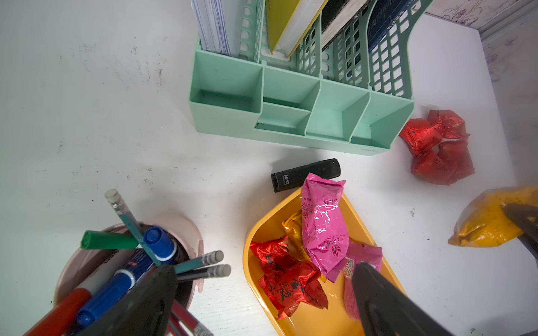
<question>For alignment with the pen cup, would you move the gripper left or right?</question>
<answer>Left for the pen cup.</answer>
